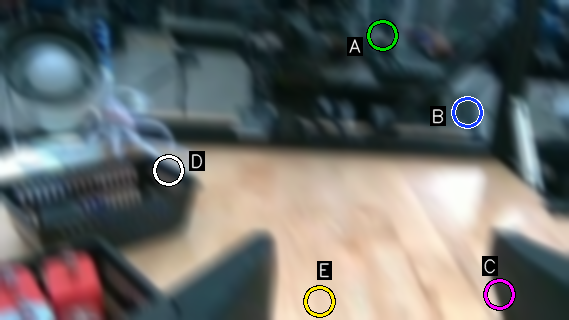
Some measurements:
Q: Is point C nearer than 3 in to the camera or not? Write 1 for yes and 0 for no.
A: 0
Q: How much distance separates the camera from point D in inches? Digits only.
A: 20.5
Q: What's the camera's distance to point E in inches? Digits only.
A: 15.4
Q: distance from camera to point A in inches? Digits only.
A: 23.6
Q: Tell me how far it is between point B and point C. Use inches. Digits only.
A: 42.2
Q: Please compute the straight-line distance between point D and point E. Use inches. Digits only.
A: 8.9
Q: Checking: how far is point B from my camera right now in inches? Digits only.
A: 42.6
